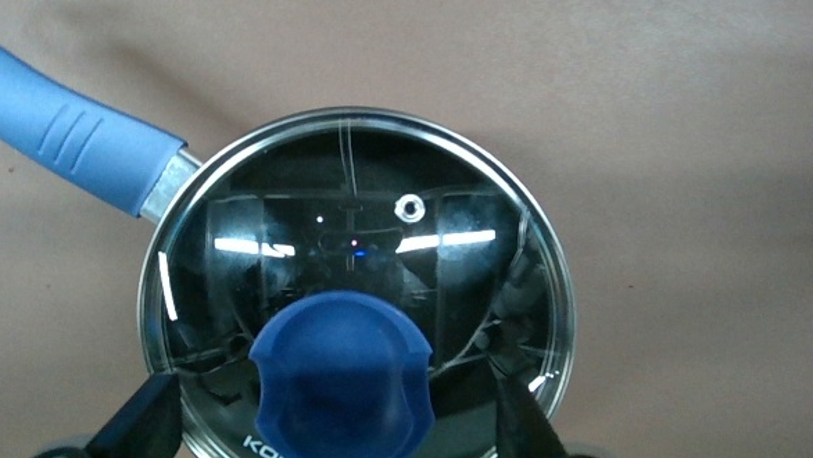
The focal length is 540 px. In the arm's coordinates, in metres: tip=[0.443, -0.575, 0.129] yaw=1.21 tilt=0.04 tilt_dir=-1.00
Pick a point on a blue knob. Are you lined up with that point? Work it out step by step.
Blue knob: pixel (346, 411)
Going straight down, the gripper lands at: (342, 394)
Error right in the image ≈ 0.001 m
Error up in the image ≈ -0.005 m
Image right, in the arm's axes = (cos(yaw), sin(yaw)) = (cos(1.21), sin(1.21)) = (0.353, 0.936)
Image up, in the arm's axes = (-sin(yaw), cos(yaw)) = (-0.936, 0.353)
Move = error right × image right + error up × image up = 0.001 × (0.353, 0.936) + (-0.005) × (-0.936, 0.353) = (0.005, -0.001) m
Target = tip + move = (0.443, -0.575) + (0.005, -0.001) = (0.448, -0.576) m
Length of the move = √(0.005² + (-0.001)²) = 0.005 m
Lined up (within 0.02 m)? 0.005 < 0.02, so yes
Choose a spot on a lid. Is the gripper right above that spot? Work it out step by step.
Lid: pixel (376, 207)
Going straight down, the gripper lands at: (342, 394)
Error right in the image ≈ 0.012 m
Error up in the image ≈ 0.057 m
Image right, in the arm's axes = (cos(yaw), sin(yaw)) = (cos(1.21), sin(1.21)) = (0.353, 0.936)
Image up, in the arm's axes = (-sin(yaw), cos(yaw)) = (-0.936, 0.353)
Move = error right × image right + error up × image up = 0.012 × (0.353, 0.936) + 0.057 × (-0.936, 0.353) = (-0.049, 0.031) m
Target = tip + move = (0.443, -0.575) + (-0.049, 0.031) = (0.394, -0.544) m
Length of the move = √((-0.049)² + 0.031²) = 0.058 m
Lined up (within 0.02 m)? 0.058 ≥ 0.02, so no
